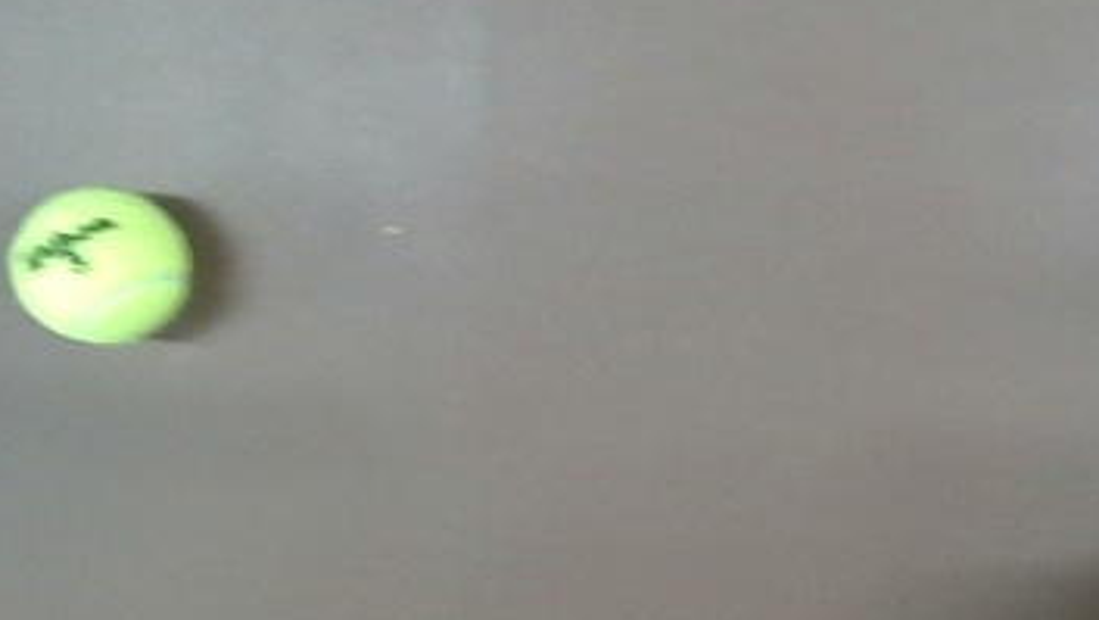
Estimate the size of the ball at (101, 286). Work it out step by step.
True size ≈ 6.7 cm
Opposite edges: (101, 188), (101, 344)
Apparent size = 344 - 188 = 156 px
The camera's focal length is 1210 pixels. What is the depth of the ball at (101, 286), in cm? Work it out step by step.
Depth = focal length * true size / apparent size = 1210 * 6.7 / 156 = 52.0 cm
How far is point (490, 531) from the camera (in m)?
0.571
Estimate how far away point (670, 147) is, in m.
0.548
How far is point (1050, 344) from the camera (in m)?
0.552
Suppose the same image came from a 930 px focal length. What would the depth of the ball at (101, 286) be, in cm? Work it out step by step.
Depth = focal length * true size / apparent size = 930 * 6.7 / 156 = 39.9 cm
